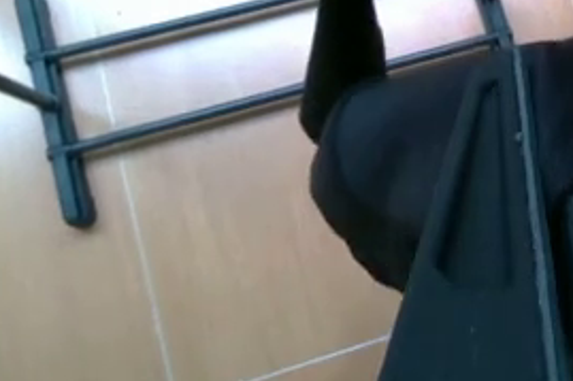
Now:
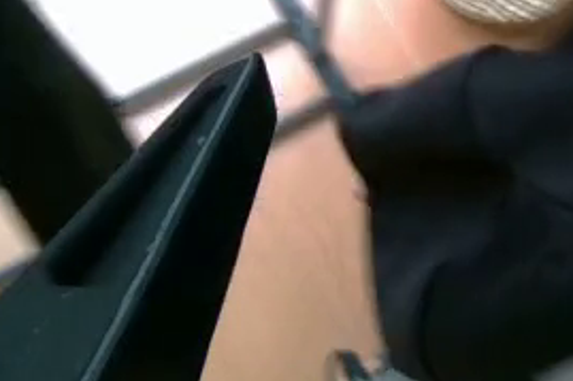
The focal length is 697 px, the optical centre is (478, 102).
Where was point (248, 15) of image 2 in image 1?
out of view
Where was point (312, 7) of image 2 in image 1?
out of view
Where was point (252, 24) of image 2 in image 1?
out of view
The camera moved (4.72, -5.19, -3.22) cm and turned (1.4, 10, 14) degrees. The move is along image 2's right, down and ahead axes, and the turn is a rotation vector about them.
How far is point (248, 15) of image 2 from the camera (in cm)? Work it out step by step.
In image 1: out of view, so can't triangulate
Estimated depth ≈ 126.0 cm
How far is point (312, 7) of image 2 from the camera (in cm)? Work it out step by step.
In image 1: out of view, so can't triangulate
Estimated depth ≈ 129.8 cm
